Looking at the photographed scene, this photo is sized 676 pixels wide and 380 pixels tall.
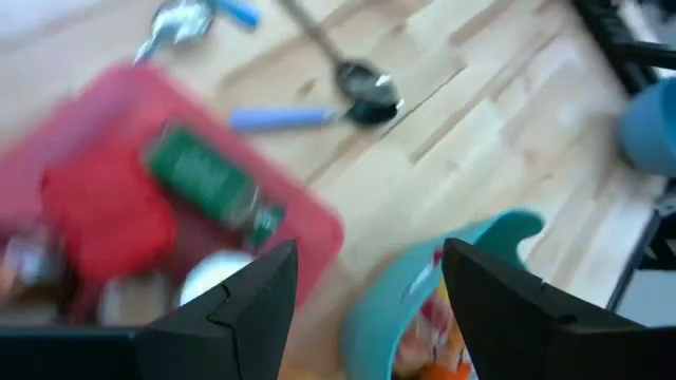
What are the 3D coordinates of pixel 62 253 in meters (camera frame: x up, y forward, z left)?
(-0.037, 0.206, 0.169)

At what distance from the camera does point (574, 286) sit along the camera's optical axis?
1.422ft

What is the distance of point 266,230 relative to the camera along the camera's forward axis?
0.249 meters

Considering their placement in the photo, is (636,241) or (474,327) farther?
(636,241)

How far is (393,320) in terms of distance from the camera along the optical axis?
216 mm

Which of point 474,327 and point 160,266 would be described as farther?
point 160,266

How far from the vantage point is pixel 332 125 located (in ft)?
1.096

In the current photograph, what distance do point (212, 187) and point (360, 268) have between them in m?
0.155

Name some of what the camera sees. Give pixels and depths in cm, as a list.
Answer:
- green packet (211, 187): 23.9 cm

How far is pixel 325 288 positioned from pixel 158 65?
235 millimetres

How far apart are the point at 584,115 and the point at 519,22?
17.0cm

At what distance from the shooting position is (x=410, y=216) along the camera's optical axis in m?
0.353

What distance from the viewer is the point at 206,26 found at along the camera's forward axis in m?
0.296

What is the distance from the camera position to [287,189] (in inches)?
9.88

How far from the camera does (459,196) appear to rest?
384 mm

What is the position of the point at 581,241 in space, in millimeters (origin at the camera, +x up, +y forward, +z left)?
(-64, 454, -322)

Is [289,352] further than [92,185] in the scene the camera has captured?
Yes

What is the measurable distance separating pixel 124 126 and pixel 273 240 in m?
0.133
